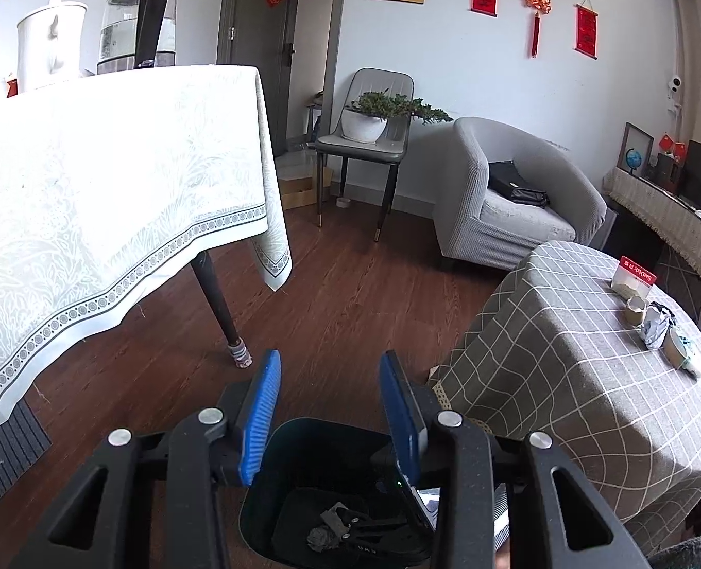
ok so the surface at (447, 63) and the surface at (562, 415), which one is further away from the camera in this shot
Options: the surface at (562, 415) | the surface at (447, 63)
the surface at (447, 63)
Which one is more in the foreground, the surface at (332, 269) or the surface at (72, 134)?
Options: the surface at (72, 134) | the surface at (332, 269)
the surface at (72, 134)
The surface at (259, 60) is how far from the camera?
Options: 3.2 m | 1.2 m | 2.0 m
2.0 m
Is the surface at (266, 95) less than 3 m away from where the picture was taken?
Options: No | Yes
Yes
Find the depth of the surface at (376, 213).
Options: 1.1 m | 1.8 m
1.8 m
